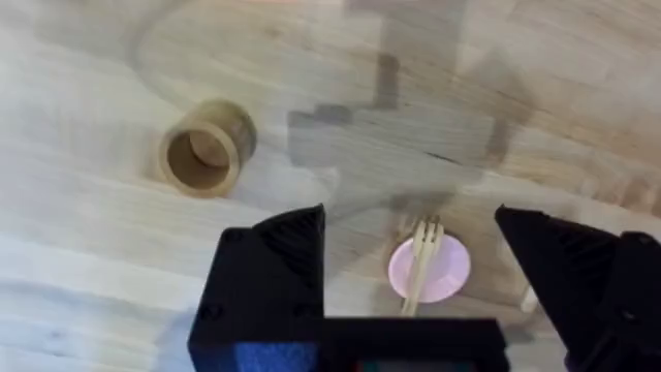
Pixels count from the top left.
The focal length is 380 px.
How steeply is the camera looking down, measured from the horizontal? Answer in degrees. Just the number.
68
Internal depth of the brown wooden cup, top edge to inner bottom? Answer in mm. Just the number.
49
